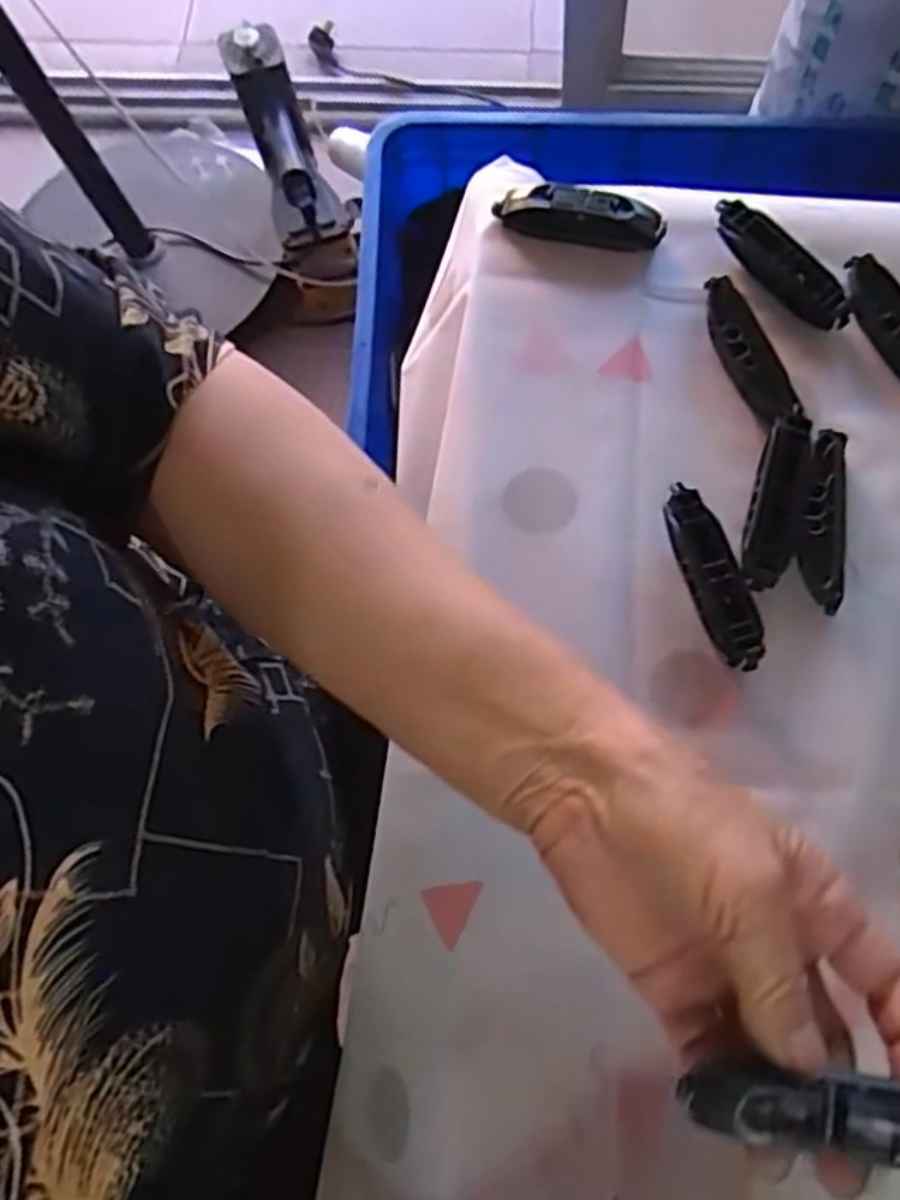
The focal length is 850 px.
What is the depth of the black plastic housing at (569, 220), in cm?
41.2
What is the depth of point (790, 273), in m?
0.393
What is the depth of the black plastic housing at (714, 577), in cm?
35.7
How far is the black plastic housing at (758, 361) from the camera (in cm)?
38.7
